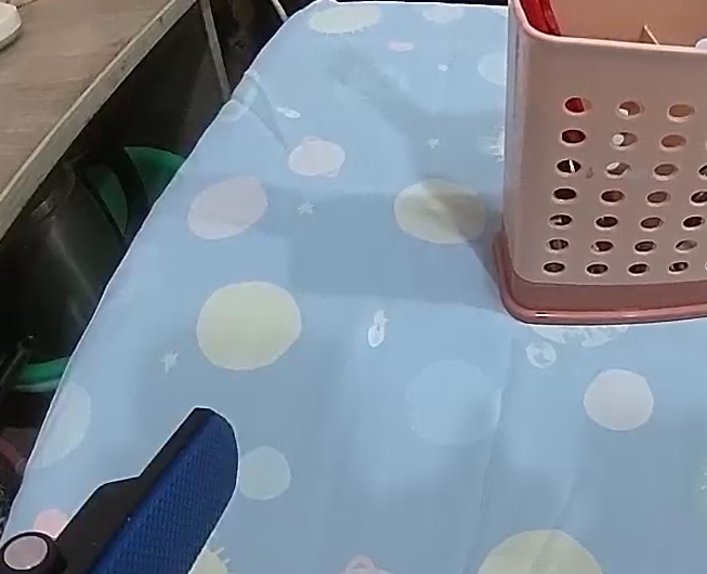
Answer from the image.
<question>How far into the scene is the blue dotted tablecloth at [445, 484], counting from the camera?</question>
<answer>0.259 metres</answer>
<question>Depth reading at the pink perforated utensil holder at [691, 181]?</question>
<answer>0.233 metres</answer>
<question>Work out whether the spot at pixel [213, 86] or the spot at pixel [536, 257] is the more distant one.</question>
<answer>The spot at pixel [213, 86]</answer>
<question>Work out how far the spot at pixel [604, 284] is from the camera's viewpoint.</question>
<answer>0.284 metres</answer>
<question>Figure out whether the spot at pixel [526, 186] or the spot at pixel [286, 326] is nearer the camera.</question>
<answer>The spot at pixel [526, 186]</answer>
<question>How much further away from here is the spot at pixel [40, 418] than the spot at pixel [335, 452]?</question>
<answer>0.320 metres</answer>
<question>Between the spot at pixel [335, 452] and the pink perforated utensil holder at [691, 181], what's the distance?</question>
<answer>0.183 metres</answer>
